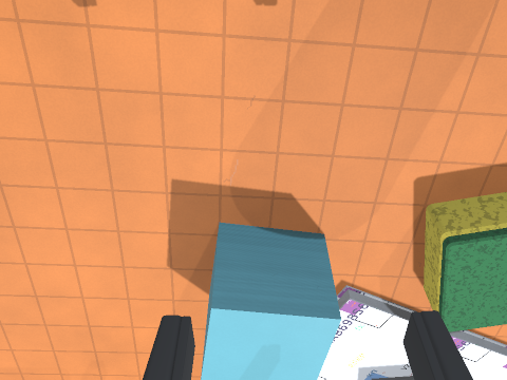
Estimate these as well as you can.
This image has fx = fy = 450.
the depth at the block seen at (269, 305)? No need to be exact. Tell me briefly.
That's 19 cm.

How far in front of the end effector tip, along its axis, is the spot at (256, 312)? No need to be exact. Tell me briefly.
5 cm in the pointing direction.

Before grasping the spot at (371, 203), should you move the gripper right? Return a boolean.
True

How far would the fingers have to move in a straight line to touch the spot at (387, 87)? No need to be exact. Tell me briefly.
The fingertips are 12 cm from the spot at (387, 87).

